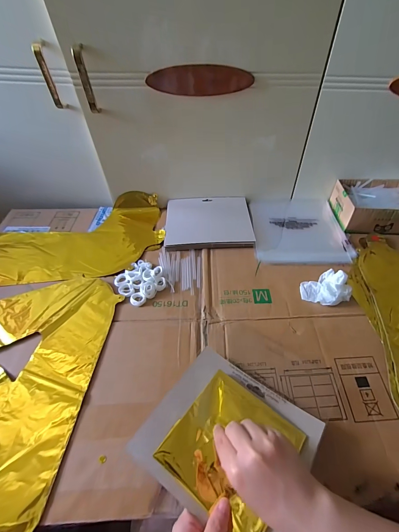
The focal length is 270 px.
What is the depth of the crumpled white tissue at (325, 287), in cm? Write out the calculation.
Edge pixels: (299, 288), (351, 288)
True span ~ 9.8 cm
Apparent span = 351 - 299 = 52 px
Depth = focal length * true span / apparent span = 270 * 9.8 / 52 = 50.9 cm
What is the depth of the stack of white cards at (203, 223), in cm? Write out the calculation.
Edge pixels: (164, 227), (251, 222)
True span ~ 20.4 cm
Apparent span = sqrt((251 - 164)**2 + (227 - 222)**2) = 87 px
Depth = focal length * true span / apparent span = 270 * 20.4 / 87 = 63.3 cm
